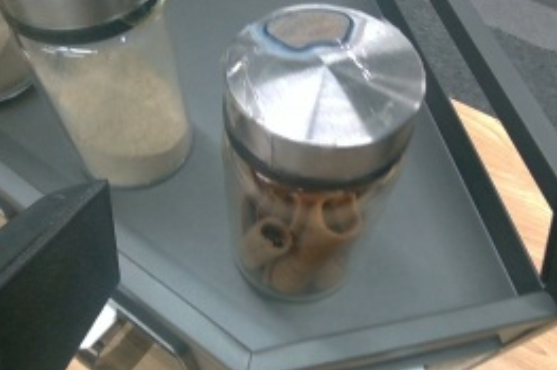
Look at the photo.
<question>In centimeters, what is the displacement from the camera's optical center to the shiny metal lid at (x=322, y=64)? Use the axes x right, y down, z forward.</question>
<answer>(0.9, -2.7, 12.1)</answer>
